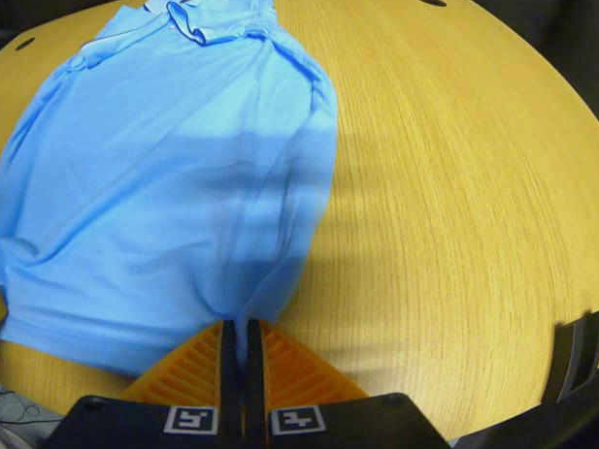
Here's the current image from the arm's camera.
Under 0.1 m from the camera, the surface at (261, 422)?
yes

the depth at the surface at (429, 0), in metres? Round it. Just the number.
0.38

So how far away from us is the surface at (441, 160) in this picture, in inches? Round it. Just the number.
8

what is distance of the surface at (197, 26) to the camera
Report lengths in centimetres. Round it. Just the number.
30

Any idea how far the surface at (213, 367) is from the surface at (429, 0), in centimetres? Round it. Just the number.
63

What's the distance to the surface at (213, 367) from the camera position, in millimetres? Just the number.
101

